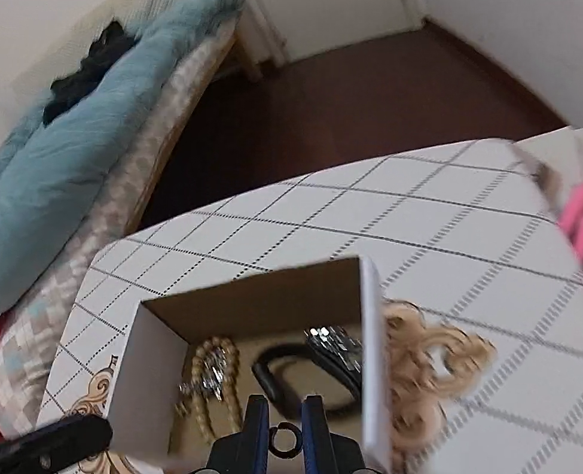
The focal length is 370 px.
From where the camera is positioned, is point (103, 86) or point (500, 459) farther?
point (103, 86)

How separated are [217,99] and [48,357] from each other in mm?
1960

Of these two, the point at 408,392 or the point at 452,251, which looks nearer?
the point at 408,392

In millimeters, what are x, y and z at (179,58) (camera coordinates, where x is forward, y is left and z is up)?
(1136, 372, 636)

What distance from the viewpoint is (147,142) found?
78.3cm

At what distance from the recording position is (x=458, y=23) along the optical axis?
1433 mm

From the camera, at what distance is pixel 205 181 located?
145.0cm

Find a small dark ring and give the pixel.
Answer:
(284, 437)

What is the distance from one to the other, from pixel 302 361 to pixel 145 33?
1643 mm

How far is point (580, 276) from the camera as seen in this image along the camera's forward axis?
21.8cm

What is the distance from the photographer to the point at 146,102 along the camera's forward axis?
2.643 feet

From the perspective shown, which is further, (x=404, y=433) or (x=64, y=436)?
(x=404, y=433)

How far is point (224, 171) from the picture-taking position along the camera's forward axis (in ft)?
4.741

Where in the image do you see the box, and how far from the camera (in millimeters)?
[370, 361], 168 millimeters

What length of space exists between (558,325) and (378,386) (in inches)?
5.98

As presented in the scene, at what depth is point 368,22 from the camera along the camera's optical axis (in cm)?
191.4

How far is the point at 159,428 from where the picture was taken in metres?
0.243

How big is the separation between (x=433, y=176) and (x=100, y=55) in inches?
58.33

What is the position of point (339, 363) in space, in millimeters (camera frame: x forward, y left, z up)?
(230, -32, -82)
